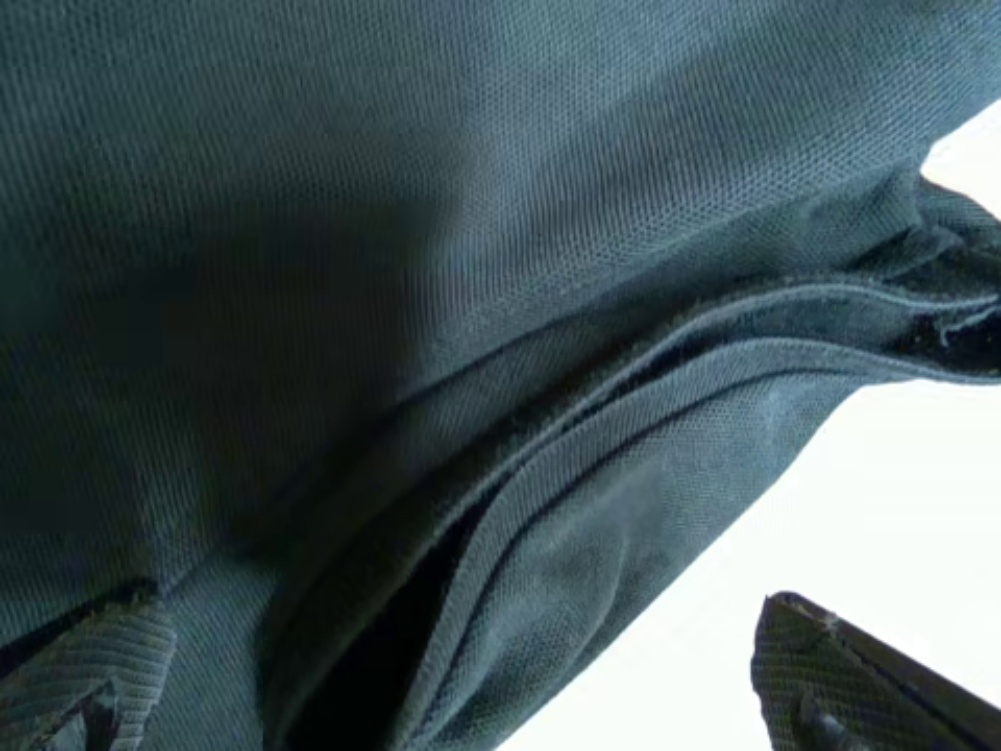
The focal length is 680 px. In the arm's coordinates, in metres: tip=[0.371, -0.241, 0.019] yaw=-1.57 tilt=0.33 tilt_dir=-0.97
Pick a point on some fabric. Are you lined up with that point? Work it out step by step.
Fabric: at (345, 311)
Where the gripper would land: (450, 596)
Offset right in the picture ≈ -0.013 m
Offset up in the picture ≈ 0.042 m
Picture right, in the arm's axes = (cos(yaw), sin(yaw)) = (cos(-1.57), sin(-1.57)) = (0.001, -1.000)
Picture up, in the arm's axes = (-sin(yaw), cos(yaw)) = (1.000, 0.001)
Move = offset right × picture right + offset up × picture up = -0.013 × (0.001, -1.000) + 0.042 × (1.000, 0.001) = (0.042, 0.013) m
Goal = tip + move = (0.371, -0.241) + (0.042, 0.013) = (0.413, -0.228) m
Distance to move = √(0.042² + 0.013²) = 0.044 m
Lined up (within 0.02 m)? 0.044 ≥ 0.02, so no
